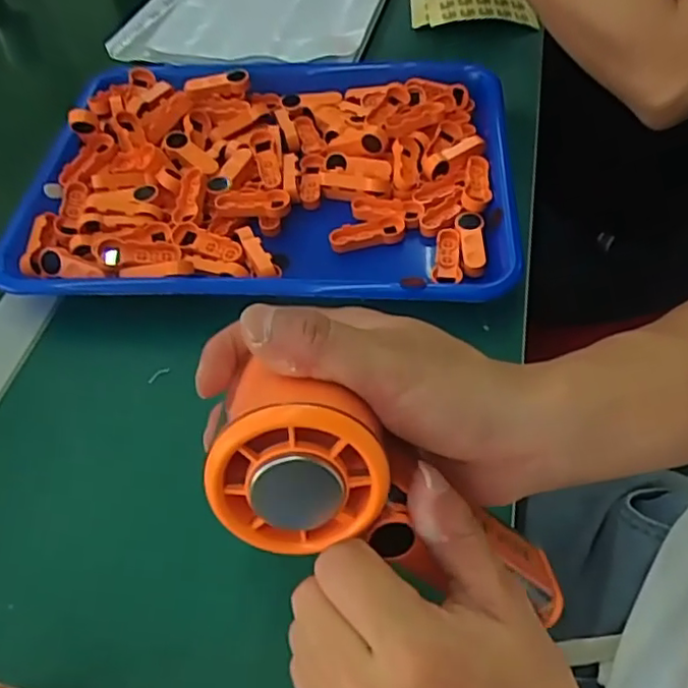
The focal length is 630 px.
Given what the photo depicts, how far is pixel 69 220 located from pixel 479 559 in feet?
1.161

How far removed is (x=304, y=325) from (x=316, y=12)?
0.530 m

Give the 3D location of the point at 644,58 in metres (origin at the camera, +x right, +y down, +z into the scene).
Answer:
(0.208, -0.197, 0.433)

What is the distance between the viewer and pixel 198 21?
22.74 inches

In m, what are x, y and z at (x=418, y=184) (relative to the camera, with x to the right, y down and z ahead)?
(0.052, -0.111, 0.441)

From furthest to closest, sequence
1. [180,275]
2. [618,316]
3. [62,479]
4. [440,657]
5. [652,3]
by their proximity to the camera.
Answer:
[618,316] > [652,3] > [180,275] > [62,479] > [440,657]

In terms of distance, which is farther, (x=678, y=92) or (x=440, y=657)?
(x=678, y=92)

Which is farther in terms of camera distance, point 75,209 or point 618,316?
point 618,316

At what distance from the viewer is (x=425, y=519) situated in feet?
0.669

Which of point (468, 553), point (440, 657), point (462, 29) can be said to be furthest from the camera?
point (462, 29)

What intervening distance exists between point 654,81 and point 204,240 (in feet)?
1.076

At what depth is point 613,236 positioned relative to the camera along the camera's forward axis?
68.7cm

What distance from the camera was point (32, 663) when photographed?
281 mm

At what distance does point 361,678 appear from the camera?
7.06 inches

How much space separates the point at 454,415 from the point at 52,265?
301mm

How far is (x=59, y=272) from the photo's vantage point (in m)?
0.402

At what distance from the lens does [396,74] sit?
0.500 m

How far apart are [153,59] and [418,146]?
26.5cm

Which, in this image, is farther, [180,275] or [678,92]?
[678,92]

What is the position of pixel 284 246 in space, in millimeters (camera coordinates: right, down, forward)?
(-40, -66, 430)

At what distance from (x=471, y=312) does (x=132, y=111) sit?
0.292 m

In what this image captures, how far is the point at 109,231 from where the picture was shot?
414 millimetres

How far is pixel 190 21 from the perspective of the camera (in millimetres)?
581
